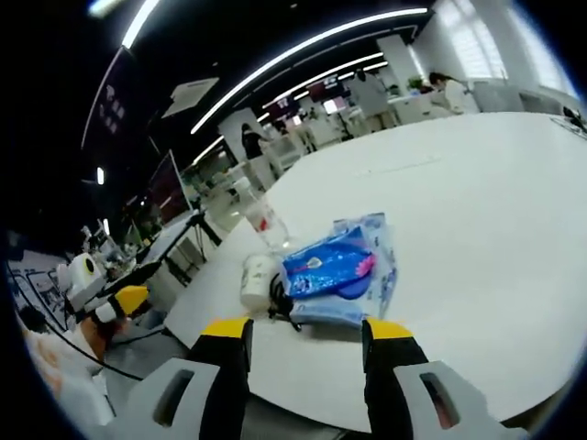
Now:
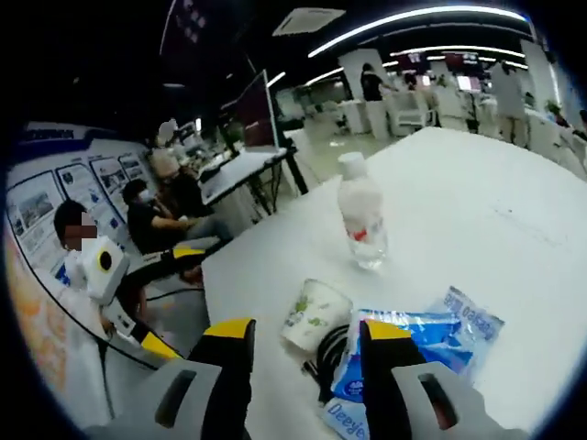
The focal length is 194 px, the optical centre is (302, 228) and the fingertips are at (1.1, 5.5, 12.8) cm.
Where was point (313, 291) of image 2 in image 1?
[249, 261]
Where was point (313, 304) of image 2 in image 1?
[252, 267]
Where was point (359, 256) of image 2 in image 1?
[273, 246]
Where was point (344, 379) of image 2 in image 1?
[291, 287]
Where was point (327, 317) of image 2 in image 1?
[265, 271]
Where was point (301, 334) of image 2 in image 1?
[252, 286]
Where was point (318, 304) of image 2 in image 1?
[255, 265]
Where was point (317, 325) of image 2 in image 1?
[261, 277]
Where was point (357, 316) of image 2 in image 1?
[281, 259]
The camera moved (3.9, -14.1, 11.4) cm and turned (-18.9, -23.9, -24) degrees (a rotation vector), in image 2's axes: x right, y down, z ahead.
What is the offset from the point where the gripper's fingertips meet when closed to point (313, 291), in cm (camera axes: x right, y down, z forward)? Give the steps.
In image 1: (249, 261)
Lens distortion: small
Corrected for the turn = (249, 261) rotated by (18.9, 23.9, 24) degrees = (335, 190)
Shift in y = 190 - 291 = -101 px
Pixels from centre = 190 - 228 = -38 px
Depth = (focal length * move down - pixels from centre * move ahead) / shift = (194 * (-14.1) - (-38) * 11.4) / (-101) = (-2735.4 - (-433.2)) / (-101) = -2302.2 / (-101) = 22.8 cm
Right of the camera: about 1.4 cm
Down from the camera: about 7.7 cm
Offset = (right, down, depth) - fingertips = (1.4, 7.7, 22.8) - (1.1, 5.5, 12.8) = (0.3, 2.2, 10.0) cm
Would the fingertips close on that exact spot? no
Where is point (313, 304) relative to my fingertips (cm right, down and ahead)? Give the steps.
In image 1: (252, 267)
Lens distortion: small
Corrected for the turn = (252, 267) rotated by (18.9, 23.9, 24) degrees = (335, 197)
Shift in y = 197 - 304 = -107 px
Pixels from centre = 197 - 228 = -31 px
Depth = (focal length * move down - pixels from centre * move ahead) / shift = (194 * (-14.1) - (-31) * 11.4) / (-107) = (-2735.4 - (-353.4)) / (-107) = -2382 / (-107) = 22.3 cm
Right of the camera: about 1.3 cm
Down from the camera: about 9.2 cm
Offset = (right, down, depth) - fingertips = (1.3, 9.2, 22.3) - (1.1, 5.5, 12.8) = (0.2, 3.7, 9.5) cm
Would the fingertips close on that exact spot? no
